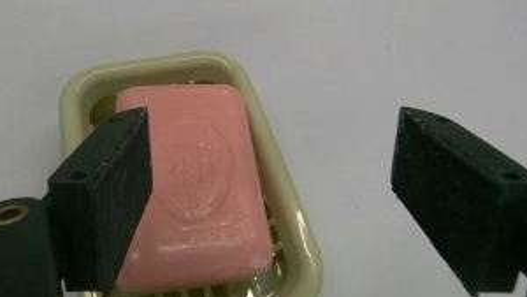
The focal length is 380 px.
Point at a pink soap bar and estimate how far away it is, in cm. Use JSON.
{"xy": [202, 238], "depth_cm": 12.7}
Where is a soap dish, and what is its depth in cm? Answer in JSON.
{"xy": [276, 296], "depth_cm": 13.5}
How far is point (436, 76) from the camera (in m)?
0.244
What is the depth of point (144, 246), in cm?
12.5
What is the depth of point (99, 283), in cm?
7.0
